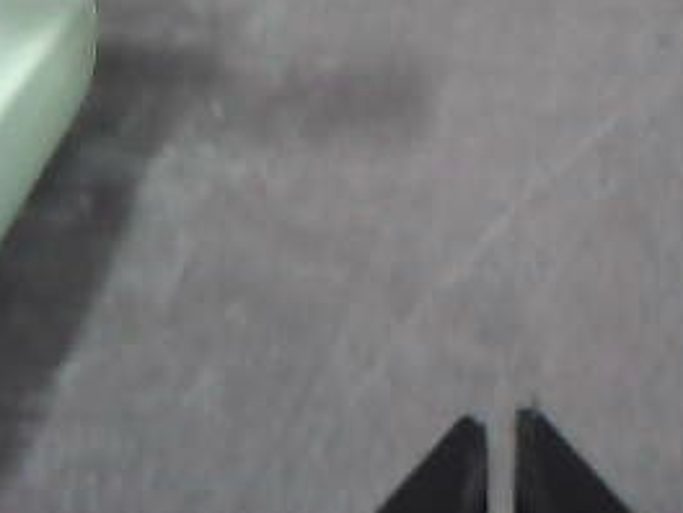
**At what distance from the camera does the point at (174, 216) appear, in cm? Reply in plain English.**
From where the picture was taken, the point at (174, 216) is about 36.7cm away.

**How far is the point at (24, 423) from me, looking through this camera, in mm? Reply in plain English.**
In this image, the depth of the point at (24, 423) is roughly 302mm.

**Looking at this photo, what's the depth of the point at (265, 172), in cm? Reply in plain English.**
The distance from the camera to the point at (265, 172) is 38.2cm.

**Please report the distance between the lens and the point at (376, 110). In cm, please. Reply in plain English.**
The point at (376, 110) has a depth from the camera of 40.8cm.

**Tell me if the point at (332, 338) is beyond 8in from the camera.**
Yes.

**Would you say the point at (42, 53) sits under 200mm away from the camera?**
No.

